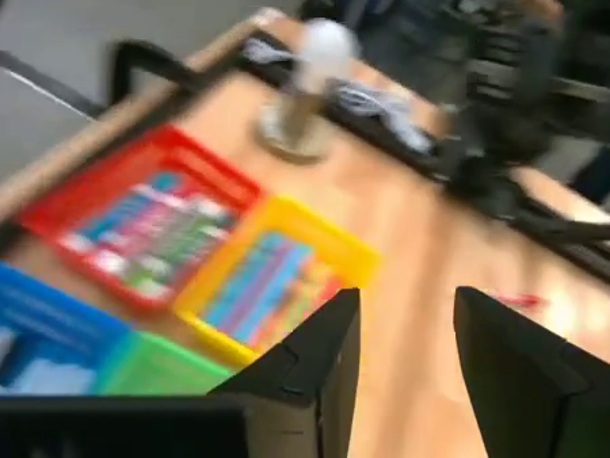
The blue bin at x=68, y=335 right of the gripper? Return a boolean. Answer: false
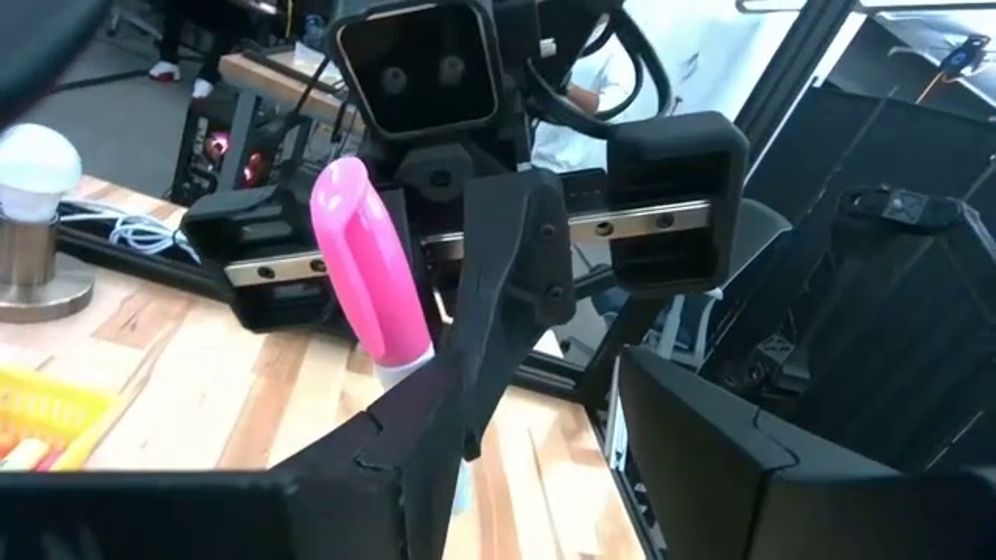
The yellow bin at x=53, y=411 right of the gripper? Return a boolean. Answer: false
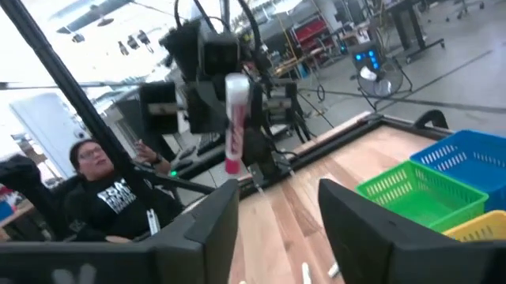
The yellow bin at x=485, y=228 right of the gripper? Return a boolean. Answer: true
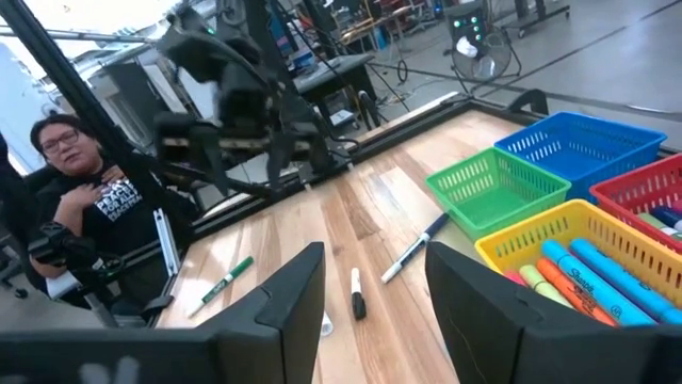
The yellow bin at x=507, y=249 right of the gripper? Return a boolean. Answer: true
